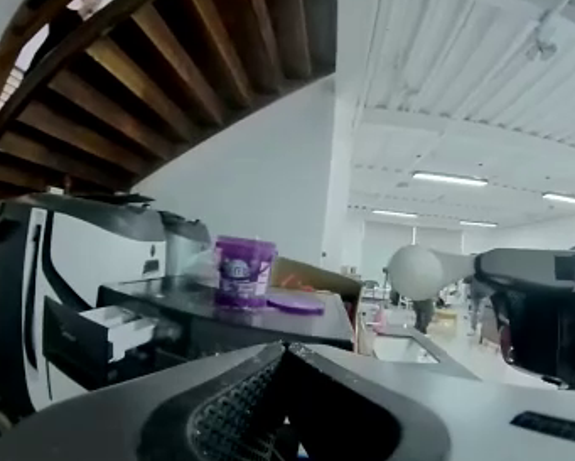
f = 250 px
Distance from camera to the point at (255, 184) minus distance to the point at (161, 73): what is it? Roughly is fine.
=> Around 2 ft
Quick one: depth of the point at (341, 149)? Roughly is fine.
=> Around 7 ft
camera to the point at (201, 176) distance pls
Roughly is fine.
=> Around 7 ft
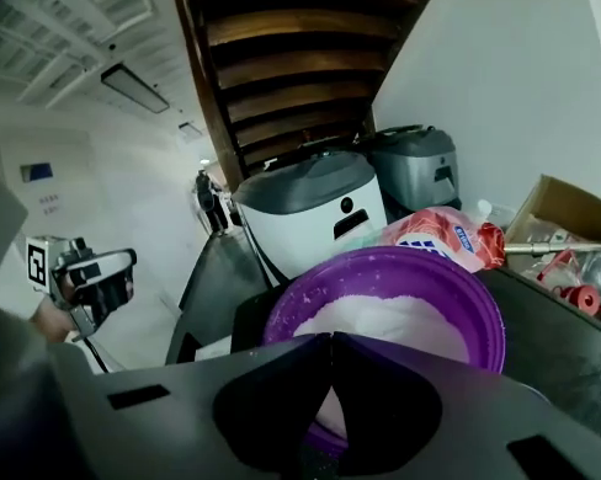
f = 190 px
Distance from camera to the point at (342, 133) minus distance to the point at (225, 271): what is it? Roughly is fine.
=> Around -3 ft
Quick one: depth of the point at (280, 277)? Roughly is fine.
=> Around 2 ft
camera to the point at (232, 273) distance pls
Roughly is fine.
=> Around 8 ft
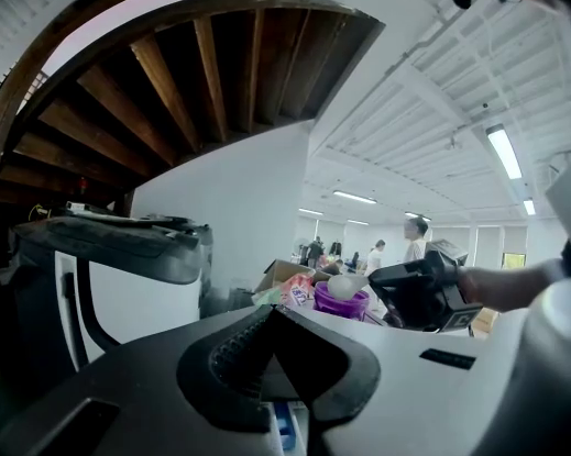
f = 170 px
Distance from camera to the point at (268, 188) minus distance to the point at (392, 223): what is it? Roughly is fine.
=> Around -11 ft
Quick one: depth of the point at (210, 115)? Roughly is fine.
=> Around 3 ft
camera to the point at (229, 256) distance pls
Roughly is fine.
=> Around 5 ft
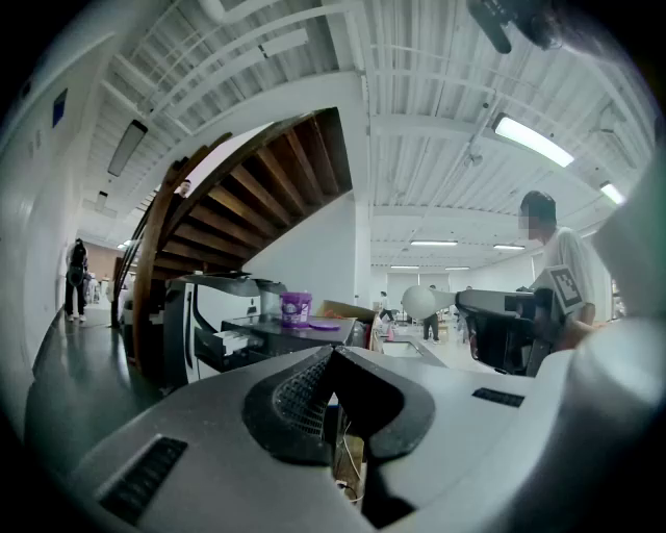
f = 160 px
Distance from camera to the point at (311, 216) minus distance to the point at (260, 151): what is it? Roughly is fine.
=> Around 4 ft
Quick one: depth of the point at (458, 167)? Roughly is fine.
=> Around 5 ft
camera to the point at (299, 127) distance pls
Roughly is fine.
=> Around 4 ft
